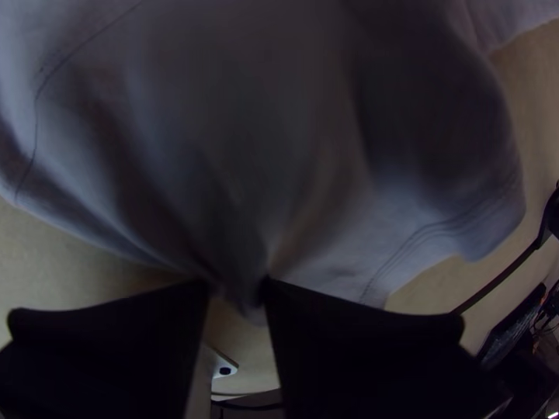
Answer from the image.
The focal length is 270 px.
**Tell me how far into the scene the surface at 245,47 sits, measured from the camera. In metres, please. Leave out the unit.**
0.070

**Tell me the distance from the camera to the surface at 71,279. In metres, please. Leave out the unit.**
0.099

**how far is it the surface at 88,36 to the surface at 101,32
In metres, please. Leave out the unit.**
0.005

